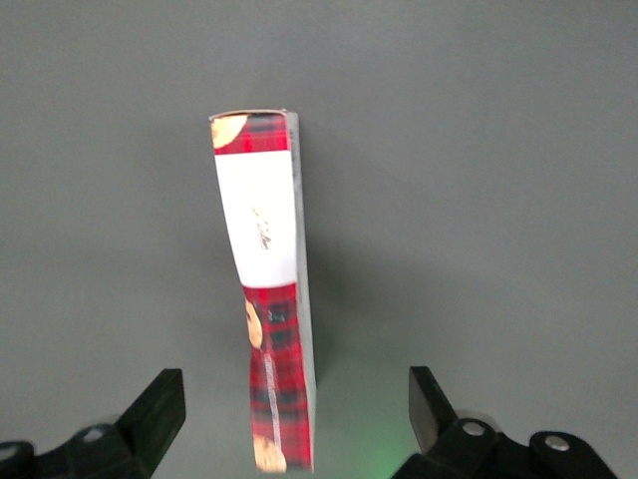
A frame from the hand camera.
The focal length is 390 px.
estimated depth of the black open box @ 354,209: No black open box in view.
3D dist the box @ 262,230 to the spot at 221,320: 166 mm.
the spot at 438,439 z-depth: 105 mm.
